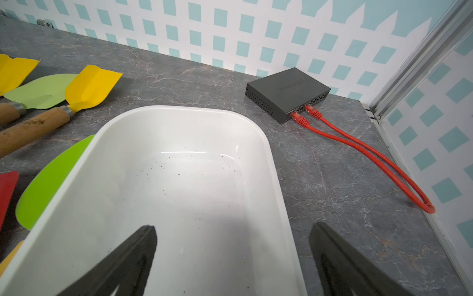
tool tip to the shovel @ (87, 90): 330 mm
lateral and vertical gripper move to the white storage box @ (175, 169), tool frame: left 74 mm and down 33 mm
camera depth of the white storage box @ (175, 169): 210 mm
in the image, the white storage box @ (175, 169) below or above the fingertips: above
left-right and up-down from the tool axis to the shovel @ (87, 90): left 245 mm and up 38 mm
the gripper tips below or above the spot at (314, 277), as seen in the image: above
